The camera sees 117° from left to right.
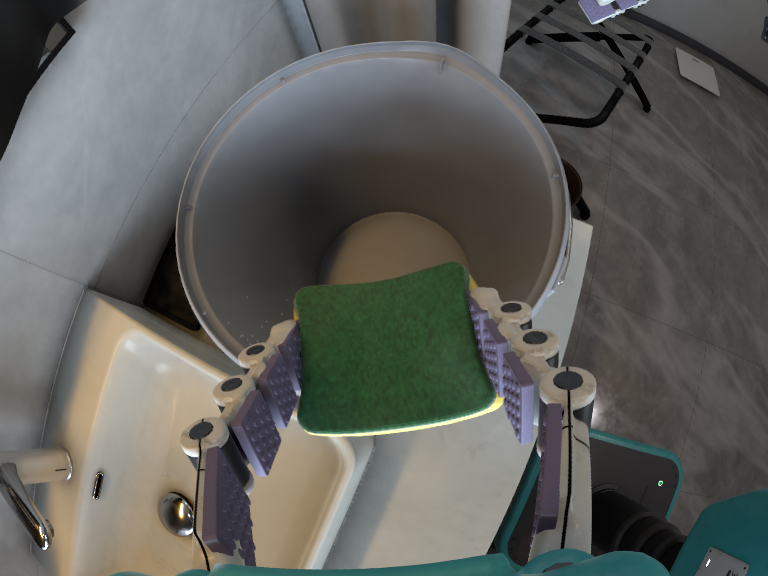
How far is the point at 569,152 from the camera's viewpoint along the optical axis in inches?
54.42

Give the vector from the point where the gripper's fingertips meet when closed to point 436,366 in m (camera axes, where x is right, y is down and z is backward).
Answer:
(0.020, 0.008, 0.002)

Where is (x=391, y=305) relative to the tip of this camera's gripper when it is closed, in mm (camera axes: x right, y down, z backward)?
(3, -15, -17)

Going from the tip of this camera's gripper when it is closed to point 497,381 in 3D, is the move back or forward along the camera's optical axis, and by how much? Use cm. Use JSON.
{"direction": "back", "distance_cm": 3.0}

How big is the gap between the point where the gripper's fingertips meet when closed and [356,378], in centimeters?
1.9

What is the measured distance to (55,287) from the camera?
354 mm

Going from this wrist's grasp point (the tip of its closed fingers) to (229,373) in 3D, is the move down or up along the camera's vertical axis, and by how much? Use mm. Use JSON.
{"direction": "down", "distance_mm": 65}

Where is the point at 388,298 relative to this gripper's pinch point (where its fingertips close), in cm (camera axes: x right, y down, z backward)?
(0.1, -1.8, -1.9)

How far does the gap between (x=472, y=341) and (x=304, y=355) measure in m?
0.068

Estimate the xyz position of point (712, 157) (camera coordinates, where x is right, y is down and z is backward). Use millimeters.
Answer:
(1652, -656, -1306)

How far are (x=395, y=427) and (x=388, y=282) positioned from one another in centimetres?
6.4

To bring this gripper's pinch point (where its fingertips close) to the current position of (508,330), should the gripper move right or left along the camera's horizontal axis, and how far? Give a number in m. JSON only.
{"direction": "right", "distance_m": 0.039}

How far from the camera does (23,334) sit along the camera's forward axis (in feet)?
1.033

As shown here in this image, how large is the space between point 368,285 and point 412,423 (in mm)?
64

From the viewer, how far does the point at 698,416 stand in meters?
1.051

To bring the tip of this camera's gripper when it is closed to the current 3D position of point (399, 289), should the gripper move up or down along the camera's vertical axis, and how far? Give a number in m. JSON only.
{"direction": "up", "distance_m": 0.022}

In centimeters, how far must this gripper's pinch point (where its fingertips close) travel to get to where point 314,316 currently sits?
3.4

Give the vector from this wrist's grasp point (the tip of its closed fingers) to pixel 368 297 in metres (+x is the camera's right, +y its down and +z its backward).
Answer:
(-0.008, -0.019, -0.020)

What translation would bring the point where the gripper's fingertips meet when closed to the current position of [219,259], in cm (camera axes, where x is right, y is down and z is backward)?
(-13.4, -4.6, -13.8)

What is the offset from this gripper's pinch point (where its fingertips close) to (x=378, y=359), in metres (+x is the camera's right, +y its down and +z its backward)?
(-0.003, 0.007, -0.007)
